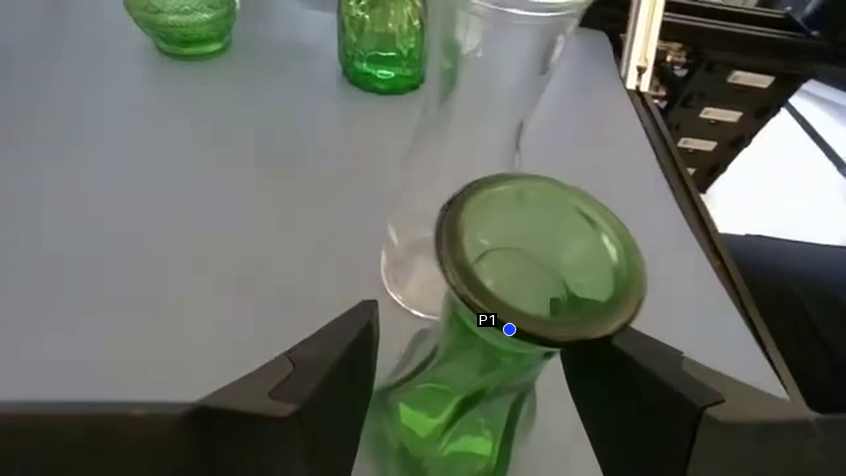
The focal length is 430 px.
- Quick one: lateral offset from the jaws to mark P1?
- Roughly 0.4 centimeters right for mark P1.
